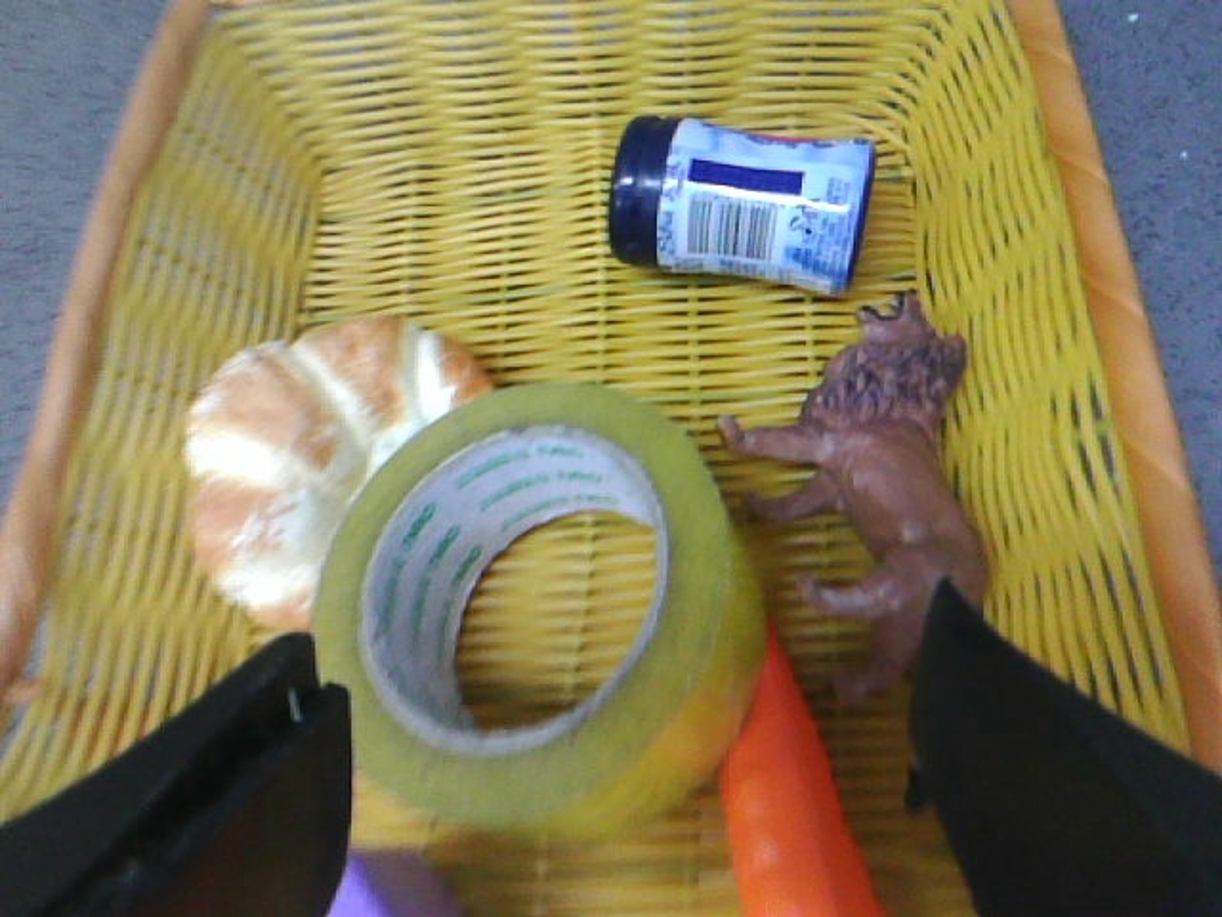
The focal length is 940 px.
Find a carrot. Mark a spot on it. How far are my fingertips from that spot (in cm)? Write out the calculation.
Where the fingertips would meet: at (629, 694), depth ≈ 11.7 cm
Carrot: at (799, 868), depth ≈ 21.4 cm
Ahead = object depth - fingertip depth = 21.4 - 11.7 = 9.7 cm
Right of the fingertips ≈ 4.1 cm
Down from the fingertips ≈ 6.6 cm
Straight-line distance = √(ahead² + right² + down²) = √(9.7² + 4.1² + 6.6²) = 12.4 cm
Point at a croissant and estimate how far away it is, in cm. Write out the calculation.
Location: (294, 421)
Opposite edges: (206, 572), (398, 317)
Apparent span = √((398 - 206)² + (572 - 317)²) = 319 px
Physical span ≈ 9.1 cm
Depth = focal length · physical span / apparent span = 940 · 9.1 / 319 = 26.8 cm
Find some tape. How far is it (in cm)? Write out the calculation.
Location: (524, 457)
Opposite edges: (457, 411), (615, 827)
Apparent span = √((615 - 457)² + (827 - 411)²) = 445 px
Physical span ≈ 11.6 cm
Depth = focal length · physical span / apparent span = 940 · 11.6 / 445 = 24.5 cm
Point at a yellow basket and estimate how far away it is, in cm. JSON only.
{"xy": [325, 161], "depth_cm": 35.2}
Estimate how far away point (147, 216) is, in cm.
29.2
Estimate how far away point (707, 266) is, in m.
0.300
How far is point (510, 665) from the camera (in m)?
0.282
